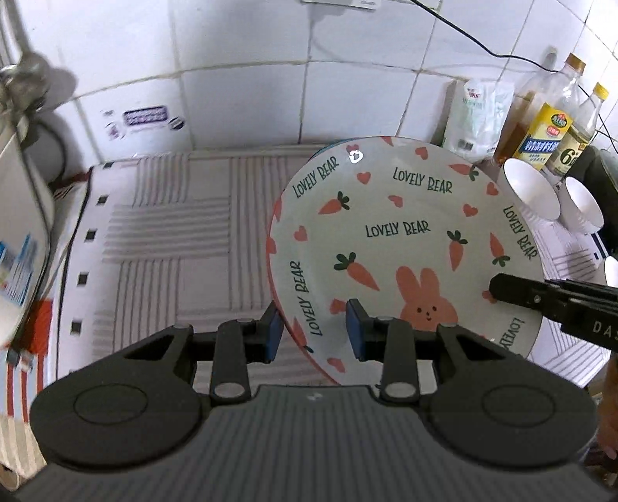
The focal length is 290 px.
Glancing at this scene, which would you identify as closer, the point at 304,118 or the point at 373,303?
the point at 373,303

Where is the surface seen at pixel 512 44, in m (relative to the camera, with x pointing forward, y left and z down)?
(0.261, -0.297, -0.296)

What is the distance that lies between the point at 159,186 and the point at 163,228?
6.6 centimetres

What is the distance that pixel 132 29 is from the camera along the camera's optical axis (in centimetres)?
20.0

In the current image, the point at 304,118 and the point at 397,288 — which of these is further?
the point at 304,118

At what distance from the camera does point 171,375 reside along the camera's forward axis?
63 millimetres

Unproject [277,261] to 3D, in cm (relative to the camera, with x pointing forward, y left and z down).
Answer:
(15.9, 1.7, 0.6)

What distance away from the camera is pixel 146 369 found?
63 mm

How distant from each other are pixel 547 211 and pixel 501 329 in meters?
0.322

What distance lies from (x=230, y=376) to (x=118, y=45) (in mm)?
354

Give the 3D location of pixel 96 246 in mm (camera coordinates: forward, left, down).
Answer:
(278, 251, -3)

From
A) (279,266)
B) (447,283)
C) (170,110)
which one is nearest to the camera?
(279,266)

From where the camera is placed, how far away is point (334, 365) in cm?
13.9

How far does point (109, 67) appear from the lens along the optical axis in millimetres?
229

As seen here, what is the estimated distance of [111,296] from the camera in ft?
0.839

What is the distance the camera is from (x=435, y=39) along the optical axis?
0.270m

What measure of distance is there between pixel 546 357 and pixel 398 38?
1.428 feet

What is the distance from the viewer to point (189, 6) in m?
0.201

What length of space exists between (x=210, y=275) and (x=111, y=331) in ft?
0.408

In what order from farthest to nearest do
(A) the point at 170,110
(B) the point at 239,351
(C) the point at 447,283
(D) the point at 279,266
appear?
(A) the point at 170,110
(C) the point at 447,283
(D) the point at 279,266
(B) the point at 239,351

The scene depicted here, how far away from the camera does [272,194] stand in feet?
1.128

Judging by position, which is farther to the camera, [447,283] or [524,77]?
[524,77]

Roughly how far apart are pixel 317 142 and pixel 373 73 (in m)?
0.133
